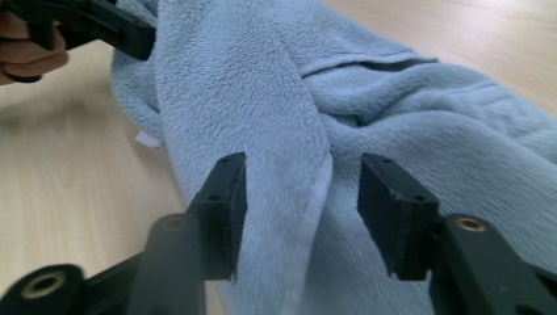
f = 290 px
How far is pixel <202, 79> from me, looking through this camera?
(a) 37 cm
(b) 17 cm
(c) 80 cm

b

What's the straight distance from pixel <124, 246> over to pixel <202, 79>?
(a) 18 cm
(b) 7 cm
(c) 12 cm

c

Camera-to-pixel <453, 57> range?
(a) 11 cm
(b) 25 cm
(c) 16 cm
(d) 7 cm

b

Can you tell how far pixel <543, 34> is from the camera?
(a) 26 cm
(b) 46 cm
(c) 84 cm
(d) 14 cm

a

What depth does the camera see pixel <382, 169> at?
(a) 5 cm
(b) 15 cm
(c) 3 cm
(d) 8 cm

d

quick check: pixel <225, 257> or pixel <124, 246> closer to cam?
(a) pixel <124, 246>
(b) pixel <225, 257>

b

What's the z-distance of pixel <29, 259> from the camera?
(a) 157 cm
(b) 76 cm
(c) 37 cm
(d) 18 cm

d

